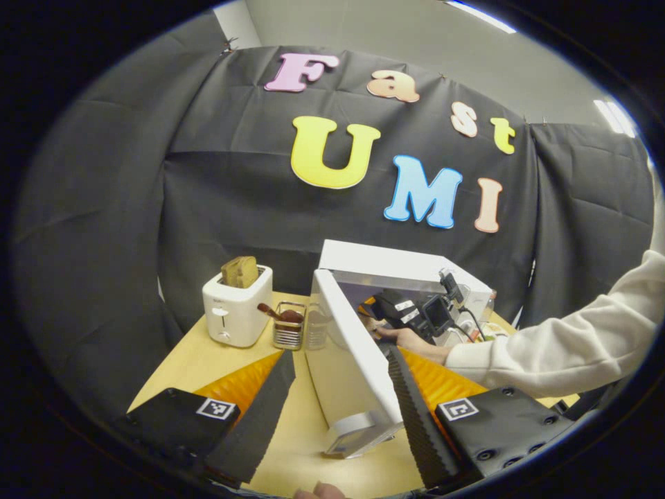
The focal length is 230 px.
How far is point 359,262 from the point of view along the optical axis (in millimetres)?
535

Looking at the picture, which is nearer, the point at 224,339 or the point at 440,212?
the point at 224,339

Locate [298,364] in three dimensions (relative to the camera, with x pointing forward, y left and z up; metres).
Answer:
(0.472, 0.088, -0.320)

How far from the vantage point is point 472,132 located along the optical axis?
87.4cm

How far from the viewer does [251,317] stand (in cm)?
48.1

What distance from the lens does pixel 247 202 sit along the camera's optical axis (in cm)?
78.0

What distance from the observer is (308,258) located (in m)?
0.89

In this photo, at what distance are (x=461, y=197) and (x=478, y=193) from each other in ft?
0.41

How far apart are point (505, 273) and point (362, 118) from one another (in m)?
1.24

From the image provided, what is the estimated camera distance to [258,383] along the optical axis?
3.69 inches

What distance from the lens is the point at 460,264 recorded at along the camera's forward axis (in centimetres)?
100.6

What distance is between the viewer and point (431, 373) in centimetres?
9.9

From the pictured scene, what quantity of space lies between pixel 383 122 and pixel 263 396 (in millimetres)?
1062

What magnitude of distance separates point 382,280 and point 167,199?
837mm

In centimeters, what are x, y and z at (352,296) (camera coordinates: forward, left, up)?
(46.3, -4.3, -11.6)

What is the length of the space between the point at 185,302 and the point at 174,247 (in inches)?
11.42

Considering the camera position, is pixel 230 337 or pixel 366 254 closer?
pixel 230 337

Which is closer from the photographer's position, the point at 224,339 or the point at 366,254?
the point at 224,339

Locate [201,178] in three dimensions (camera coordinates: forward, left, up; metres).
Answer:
(0.696, 0.502, 0.308)

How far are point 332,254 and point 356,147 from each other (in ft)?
1.83

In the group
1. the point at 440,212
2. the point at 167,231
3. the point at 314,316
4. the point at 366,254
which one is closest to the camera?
the point at 314,316

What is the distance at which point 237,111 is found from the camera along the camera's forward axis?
2.195 feet

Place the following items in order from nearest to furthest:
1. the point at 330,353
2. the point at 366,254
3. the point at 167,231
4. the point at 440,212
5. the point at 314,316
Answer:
the point at 330,353
the point at 314,316
the point at 366,254
the point at 167,231
the point at 440,212
